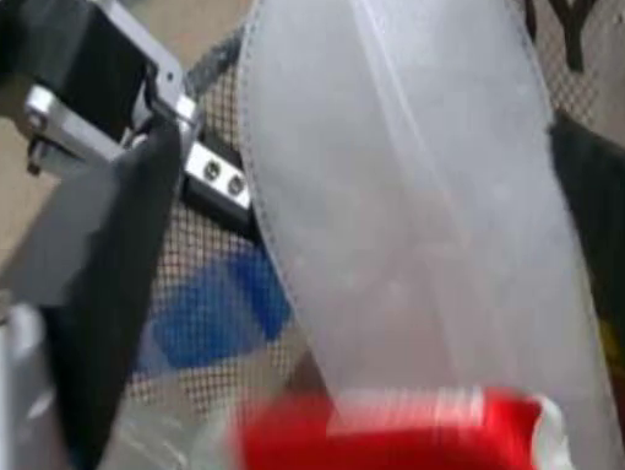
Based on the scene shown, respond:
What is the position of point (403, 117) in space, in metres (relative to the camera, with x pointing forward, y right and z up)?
(0.202, 0.031, 0.030)

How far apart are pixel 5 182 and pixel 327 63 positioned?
2.899 feet

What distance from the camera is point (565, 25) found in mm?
195

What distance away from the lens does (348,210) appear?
0.213 m

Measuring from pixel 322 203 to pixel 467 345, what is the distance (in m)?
0.063

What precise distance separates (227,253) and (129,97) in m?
0.066

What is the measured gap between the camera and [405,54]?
0.657 feet

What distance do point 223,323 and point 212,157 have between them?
0.166 feet

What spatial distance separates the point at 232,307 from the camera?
243mm

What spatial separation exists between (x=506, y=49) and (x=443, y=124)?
29 millimetres

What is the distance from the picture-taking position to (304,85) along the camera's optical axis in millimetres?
209

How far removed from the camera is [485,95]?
0.201 m

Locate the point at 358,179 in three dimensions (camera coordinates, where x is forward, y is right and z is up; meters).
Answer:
(0.210, 0.017, 0.015)

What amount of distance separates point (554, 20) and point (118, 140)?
151 mm

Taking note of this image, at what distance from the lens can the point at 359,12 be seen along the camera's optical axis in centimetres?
20.1

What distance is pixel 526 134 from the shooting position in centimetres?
20.1

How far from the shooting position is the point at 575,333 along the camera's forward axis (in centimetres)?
20.6

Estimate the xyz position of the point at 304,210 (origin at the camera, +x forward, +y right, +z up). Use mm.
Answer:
(217, -2, 7)
